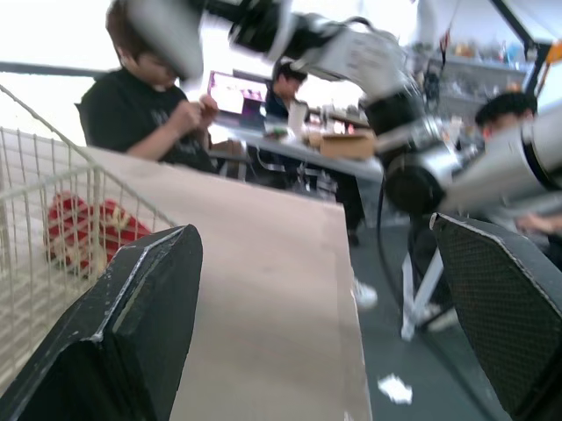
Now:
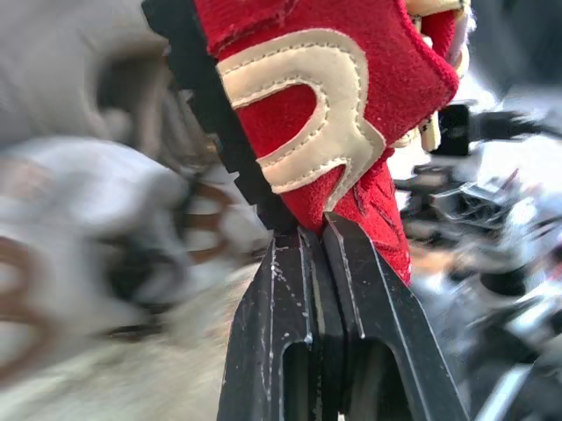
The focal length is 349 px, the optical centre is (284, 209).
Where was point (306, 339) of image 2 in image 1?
moved
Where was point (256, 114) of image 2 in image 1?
moved
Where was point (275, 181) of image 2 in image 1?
moved
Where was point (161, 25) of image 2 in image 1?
moved
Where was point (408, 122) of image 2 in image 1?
moved
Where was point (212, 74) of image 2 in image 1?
moved
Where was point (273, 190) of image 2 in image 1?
moved
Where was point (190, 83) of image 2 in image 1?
moved
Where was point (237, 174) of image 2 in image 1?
moved
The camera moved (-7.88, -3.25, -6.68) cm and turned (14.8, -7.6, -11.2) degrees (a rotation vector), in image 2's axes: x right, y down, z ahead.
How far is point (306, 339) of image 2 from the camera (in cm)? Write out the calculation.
Same point in image 1: it moved, so can't triangulate
Depth by eye ≈ 5.6 cm
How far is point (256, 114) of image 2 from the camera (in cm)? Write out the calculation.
Same point in image 1: it moved, so can't triangulate
Depth by eye ≈ 7.6 cm
